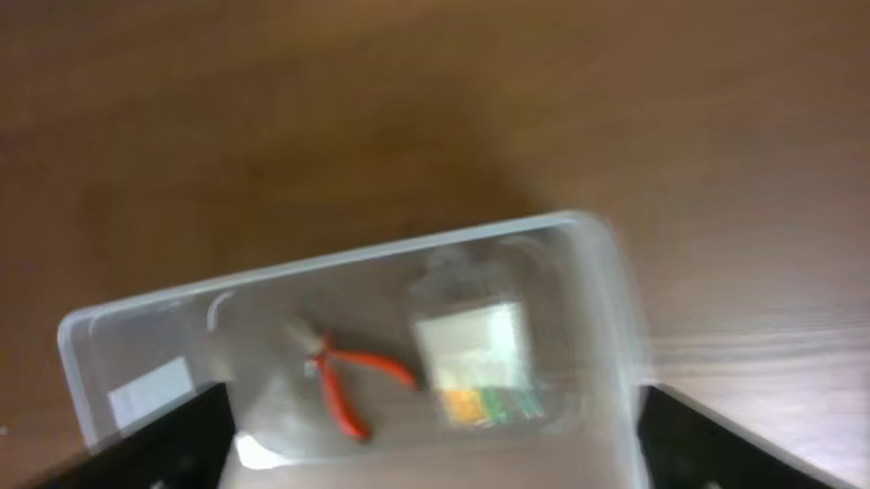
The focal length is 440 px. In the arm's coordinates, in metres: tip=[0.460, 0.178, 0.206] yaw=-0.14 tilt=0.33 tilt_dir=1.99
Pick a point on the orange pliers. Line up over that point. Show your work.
Orange pliers: at (316, 341)
Where the gripper would land: (489, 248)
Offset right in the picture ≈ -0.132 m
Offset up in the picture ≈ -0.078 m
Picture right, in the arm's axes = (cos(yaw), sin(yaw)) = (cos(-0.14), sin(-0.14)) = (0.990, -0.140)
Picture up, in the arm's axes = (-sin(yaw), cos(yaw)) = (0.140, 0.990)
Move = offset right · picture right + offset up · picture up = -0.132 · (0.990, -0.140) + (-0.078) · (0.140, 0.990) = (-0.142, -0.059) m
Goal = tip + move = (0.460, 0.178) + (-0.142, -0.059) = (0.318, 0.119) m
Distance to move = √((-0.142)² + (-0.059)²) = 0.154 m
Lined up to begin with (within 0.02 m)? 0.154 ≥ 0.02, so no
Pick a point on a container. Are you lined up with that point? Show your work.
Container: at (150, 345)
Where the gripper would land: (489, 248)
Offset right in the picture ≈ -0.237 m
Offset up in the picture ≈ -0.072 m
Picture right, in the arm's axes = (cos(yaw), sin(yaw)) = (cos(-0.14), sin(-0.14)) = (0.990, -0.140)
Picture up, in the arm's axes = (-sin(yaw), cos(yaw)) = (0.140, 0.990)
Move = offset right · picture right + offset up · picture up = -0.237 · (0.990, -0.140) + (-0.072) · (0.140, 0.990) = (-0.245, -0.038) m
Goal = tip + move = (0.460, 0.178) + (-0.245, -0.038) = (0.215, 0.140) m
Distance to move = √((-0.245)² + (-0.038)²) = 0.248 m
Lined up (within 0.02 m)? 0.248 ≥ 0.02, so no
